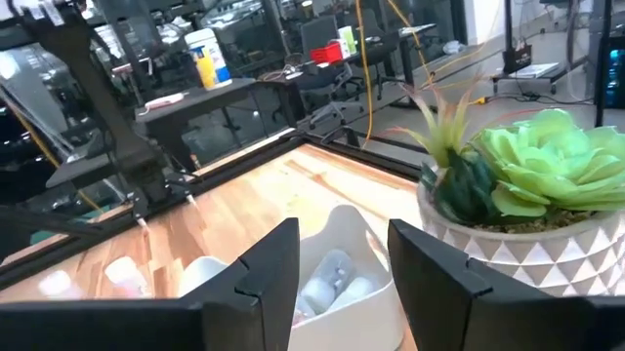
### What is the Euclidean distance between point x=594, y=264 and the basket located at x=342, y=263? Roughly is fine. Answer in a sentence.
The segment joining point x=594, y=264 and the basket located at x=342, y=263 has a length of 0.22 metres.

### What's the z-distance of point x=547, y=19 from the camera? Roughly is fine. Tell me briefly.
The camera depth at point x=547, y=19 is 3.29 metres.

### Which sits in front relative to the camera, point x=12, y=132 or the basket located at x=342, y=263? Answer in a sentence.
In the depth comparison of point x=12, y=132 and the basket located at x=342, y=263, the closer one is the basket located at x=342, y=263.

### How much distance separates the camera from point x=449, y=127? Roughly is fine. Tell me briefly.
Point x=449, y=127 lies at roughly 0.23 metres from the camera.

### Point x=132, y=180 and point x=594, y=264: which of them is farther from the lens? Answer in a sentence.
Of the pair point x=132, y=180 and point x=594, y=264, the one farther out is point x=132, y=180.

